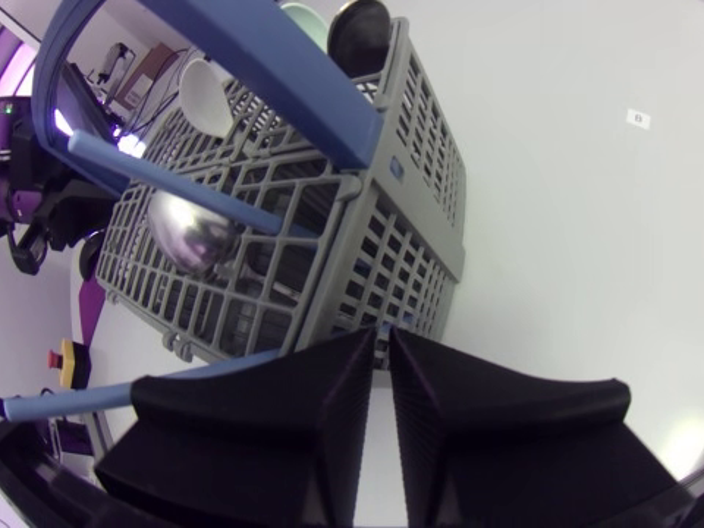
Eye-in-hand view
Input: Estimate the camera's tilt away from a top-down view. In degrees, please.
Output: approx. 37°
